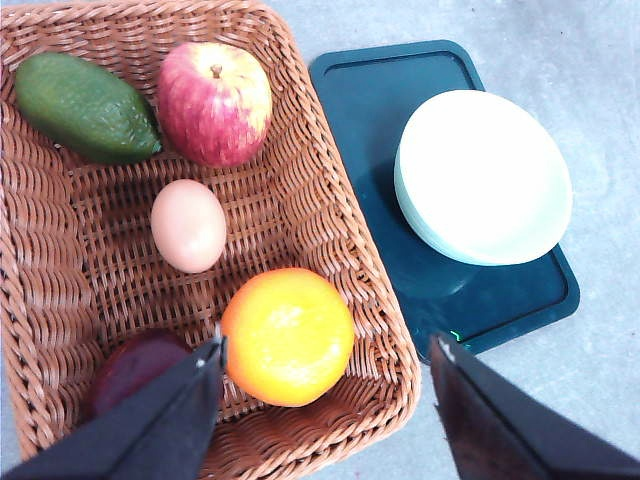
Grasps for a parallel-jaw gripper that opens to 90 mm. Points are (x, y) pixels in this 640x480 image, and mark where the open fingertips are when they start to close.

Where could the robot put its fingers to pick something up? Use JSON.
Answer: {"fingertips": [[135, 235], [240, 235]]}

